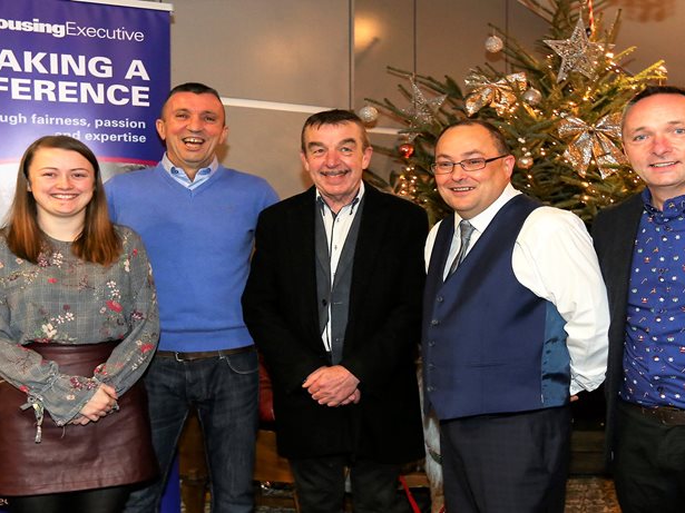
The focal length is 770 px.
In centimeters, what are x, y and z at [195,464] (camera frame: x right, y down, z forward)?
(-66, 94, 352)

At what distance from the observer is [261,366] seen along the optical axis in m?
3.71

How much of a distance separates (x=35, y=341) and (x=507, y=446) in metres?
1.38

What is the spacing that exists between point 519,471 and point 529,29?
4.95 metres

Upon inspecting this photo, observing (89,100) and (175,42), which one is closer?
(89,100)

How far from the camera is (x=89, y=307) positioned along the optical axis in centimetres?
229

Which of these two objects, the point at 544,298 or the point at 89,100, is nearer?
the point at 544,298

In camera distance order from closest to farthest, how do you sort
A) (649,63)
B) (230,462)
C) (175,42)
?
(230,462), (175,42), (649,63)

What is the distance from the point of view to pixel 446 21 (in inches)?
224

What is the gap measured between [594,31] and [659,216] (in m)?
2.35

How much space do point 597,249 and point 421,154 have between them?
92.1 inches

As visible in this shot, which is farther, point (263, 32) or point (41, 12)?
point (263, 32)

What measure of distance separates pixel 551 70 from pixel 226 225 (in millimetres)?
2354

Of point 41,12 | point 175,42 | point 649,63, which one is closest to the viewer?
point 41,12

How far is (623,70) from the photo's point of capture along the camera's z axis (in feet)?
14.4

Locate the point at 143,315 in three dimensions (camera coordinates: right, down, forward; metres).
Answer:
(-0.62, 0.18, 2.42)

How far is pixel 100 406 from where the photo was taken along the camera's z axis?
2238 millimetres

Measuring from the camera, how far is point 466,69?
229 inches

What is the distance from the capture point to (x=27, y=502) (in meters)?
2.22

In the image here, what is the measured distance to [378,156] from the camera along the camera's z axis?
538 cm

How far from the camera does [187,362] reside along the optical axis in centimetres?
267

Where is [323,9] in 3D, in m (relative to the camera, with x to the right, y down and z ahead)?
(-0.12, -1.59, 4.96)

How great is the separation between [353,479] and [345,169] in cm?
103
